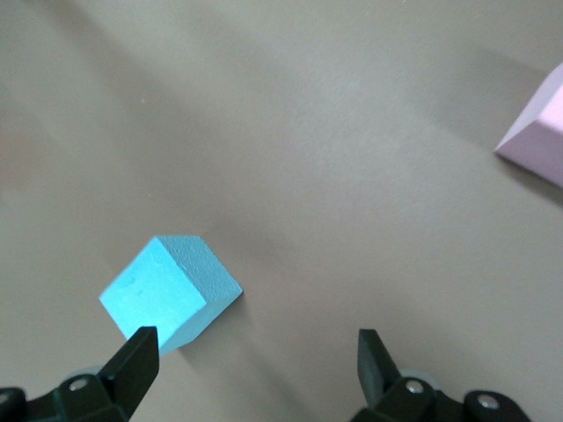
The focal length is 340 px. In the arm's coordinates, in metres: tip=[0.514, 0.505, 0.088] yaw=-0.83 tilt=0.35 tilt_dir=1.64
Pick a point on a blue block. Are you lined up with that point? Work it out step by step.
Blue block: pixel (174, 287)
Where the gripper would land: (304, 302)
Gap right in the picture: about -0.076 m
Gap up in the picture: about 0.016 m
Picture right, in the arm's axes = (cos(yaw), sin(yaw)) = (cos(-0.83), sin(-0.83)) = (0.675, -0.738)
Picture up, in the arm's axes = (-sin(yaw), cos(yaw)) = (0.738, 0.675)
Move = gap right * picture right + gap up * picture up = -0.076 * (0.675, -0.738) + 0.016 * (0.738, 0.675) = (-0.039, 0.067) m
Target = tip + move = (0.514, 0.505) + (-0.039, 0.067) = (0.475, 0.572) m
Length of the move = sqrt((-0.039)^2 + 0.067^2) = 0.078 m
Lined up (within 0.02 m)? 0.078 >= 0.02, so no
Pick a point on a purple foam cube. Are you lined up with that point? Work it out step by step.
Purple foam cube: pixel (532, 144)
Where the gripper would land: (304, 302)
Gap right in the picture: about 0.144 m
Gap up in the picture: about 0.100 m
Picture right, in the arm's axes = (cos(yaw), sin(yaw)) = (cos(-0.83), sin(-0.83)) = (0.675, -0.738)
Picture up, in the arm's axes = (-sin(yaw), cos(yaw)) = (0.738, 0.675)
Move = gap right * picture right + gap up * picture up = 0.144 * (0.675, -0.738) + 0.100 * (0.738, 0.675) = (0.171, -0.039) m
Target = tip + move = (0.514, 0.505) + (0.171, -0.039) = (0.685, 0.466) m
Length of the move = sqrt(0.171^2 + (-0.039)^2) = 0.175 m
Lined up (within 0.02 m)? 0.175 >= 0.02, so no
